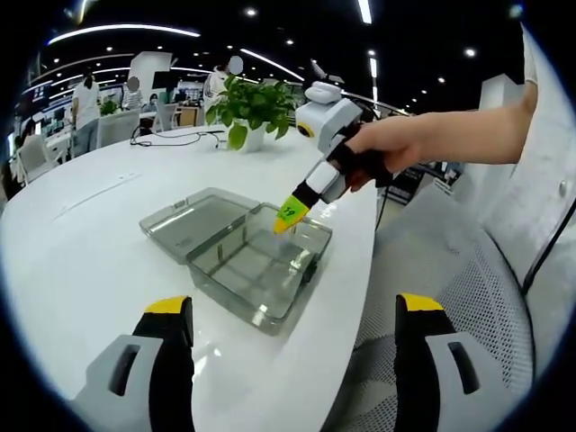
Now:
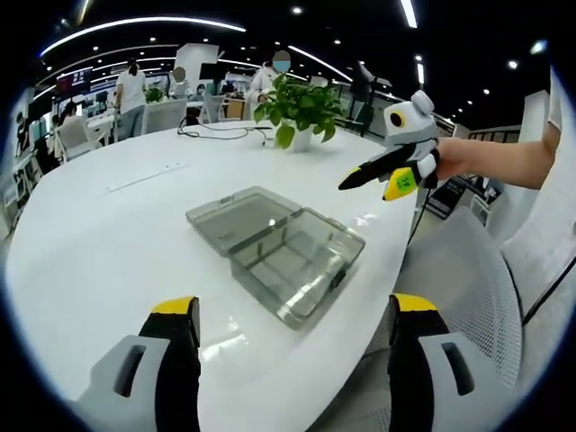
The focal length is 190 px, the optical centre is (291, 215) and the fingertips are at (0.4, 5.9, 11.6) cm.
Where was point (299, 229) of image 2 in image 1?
[259, 226]
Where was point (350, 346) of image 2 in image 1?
[337, 344]
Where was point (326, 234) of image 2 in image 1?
[289, 228]
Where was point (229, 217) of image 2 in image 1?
[185, 222]
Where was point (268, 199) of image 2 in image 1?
[224, 199]
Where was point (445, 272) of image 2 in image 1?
[420, 252]
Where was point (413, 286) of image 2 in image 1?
[387, 271]
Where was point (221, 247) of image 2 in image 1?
[179, 254]
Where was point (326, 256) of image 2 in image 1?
[292, 251]
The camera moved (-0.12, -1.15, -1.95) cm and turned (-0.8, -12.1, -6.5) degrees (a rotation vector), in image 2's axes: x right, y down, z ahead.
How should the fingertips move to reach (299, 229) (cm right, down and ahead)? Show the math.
In image 1: (259, 226)
Lens distortion: small
Without the rotation = (259, 226) rotated by (0.8, 12.1, 6.5) degrees = (298, 222)
Shift in y = 222 - 229 = -7 px, too small to triangulate
Estimated depth ≈ 32.1 cm
Right of the camera = (x - centre x) * depth / focal length = (299 - 291) * 32.1 / 190 = 1.4 cm
Down from the camera = (y - centre y) * depth / focal length = (229 - 215) * 32.1 / 190 = 2.4 cm
From the fingertips = (right, down, depth) - fingertips = (1.4, 2.4, 32.1) - (0.4, 5.9, 11.6) = (1.0, -3.5, 20.5) cm
Would closing now pinch that exact spot? no
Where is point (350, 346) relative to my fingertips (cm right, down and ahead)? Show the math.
In image 1: (337, 344)
Lens distortion: too large to triangulate
Estimated depth ≈ 17.7 cm
Right of the camera ≈ 6.9 cm
Down from the camera ≈ 15.5 cm
From the fingertips = (right, down, depth) - fingertips = (6.9, 15.5, 17.7) - (0.4, 5.9, 11.6) = (6.5, 9.6, 6.1) cm
Would closing now pinch that exact spot? no
